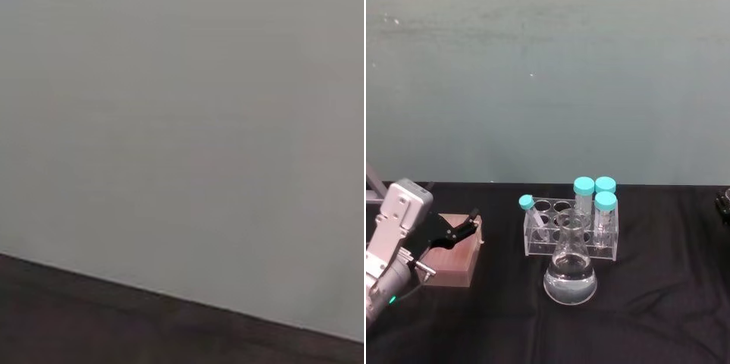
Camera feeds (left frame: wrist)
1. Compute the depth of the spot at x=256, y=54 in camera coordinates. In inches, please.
Its depth is about 25.0 inches.
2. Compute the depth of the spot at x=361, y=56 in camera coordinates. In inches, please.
Its depth is about 23.8 inches.
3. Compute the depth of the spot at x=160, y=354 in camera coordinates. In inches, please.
Its depth is about 11.4 inches.
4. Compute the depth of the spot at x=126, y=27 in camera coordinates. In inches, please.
Its depth is about 25.9 inches.
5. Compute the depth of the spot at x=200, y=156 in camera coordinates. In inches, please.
Its depth is about 28.4 inches.
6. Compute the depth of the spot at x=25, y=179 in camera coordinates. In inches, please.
Its depth is about 31.6 inches.
